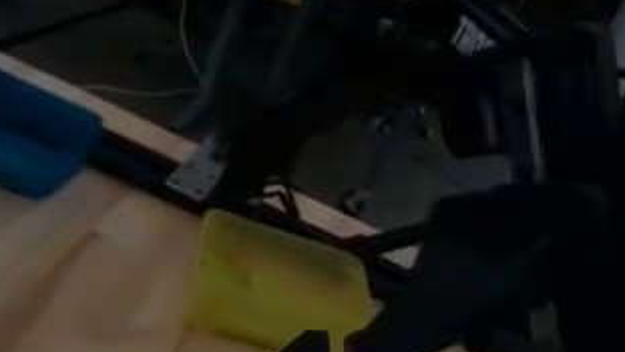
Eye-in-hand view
I need the actual distance from the spot at (x=137, y=127) to the spot at (x=115, y=27), not the on-screen one. Measure in m. -> 3.03 m
I need the actual distance from the spot at (x=284, y=21) to the spot at (x=372, y=145), not the on-screen one. Measure in m. -> 0.90 m
I need the actual distance from the spot at (x=232, y=240) to the spot at (x=63, y=33), not the on-screen one. Measure in m. -> 3.02 m
Is the spot at (x=232, y=240) or the spot at (x=284, y=21) the nearer one? -> The spot at (x=232, y=240)
Estimate depth: the spot at (x=372, y=145). Measure in m. -> 3.60 m
